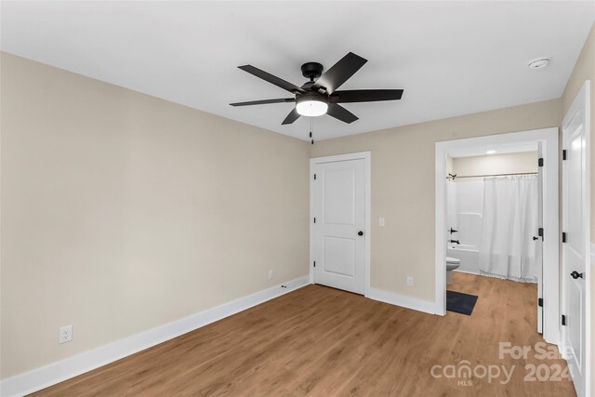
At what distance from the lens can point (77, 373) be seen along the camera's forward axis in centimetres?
221

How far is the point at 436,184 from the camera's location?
3398 millimetres

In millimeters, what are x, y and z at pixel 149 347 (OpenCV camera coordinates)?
(-1410, 1415, 2633)

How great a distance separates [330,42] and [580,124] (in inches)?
74.8

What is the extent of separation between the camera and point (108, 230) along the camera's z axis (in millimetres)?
2404

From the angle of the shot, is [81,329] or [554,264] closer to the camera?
[81,329]

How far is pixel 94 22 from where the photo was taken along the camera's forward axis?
1.60 meters

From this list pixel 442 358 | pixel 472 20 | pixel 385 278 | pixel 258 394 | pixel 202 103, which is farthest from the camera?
pixel 385 278

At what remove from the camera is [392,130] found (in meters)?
3.78

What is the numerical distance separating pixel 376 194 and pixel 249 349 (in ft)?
8.30

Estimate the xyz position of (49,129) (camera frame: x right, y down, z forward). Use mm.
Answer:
(-1886, -524, 2107)

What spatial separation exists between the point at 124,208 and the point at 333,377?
90.6 inches

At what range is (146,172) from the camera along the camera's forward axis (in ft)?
8.71

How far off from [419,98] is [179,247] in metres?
2.87

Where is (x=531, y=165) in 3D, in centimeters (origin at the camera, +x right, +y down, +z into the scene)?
(425, -59, 503)

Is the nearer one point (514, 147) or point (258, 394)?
point (258, 394)

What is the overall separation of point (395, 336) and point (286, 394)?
1374mm

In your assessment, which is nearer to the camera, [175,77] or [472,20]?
[472,20]

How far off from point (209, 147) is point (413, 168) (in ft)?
8.41

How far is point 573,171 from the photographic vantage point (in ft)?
7.23

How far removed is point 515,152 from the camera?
5086 mm

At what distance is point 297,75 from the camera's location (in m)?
2.23

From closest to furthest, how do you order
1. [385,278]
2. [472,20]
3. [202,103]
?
[472,20]
[202,103]
[385,278]
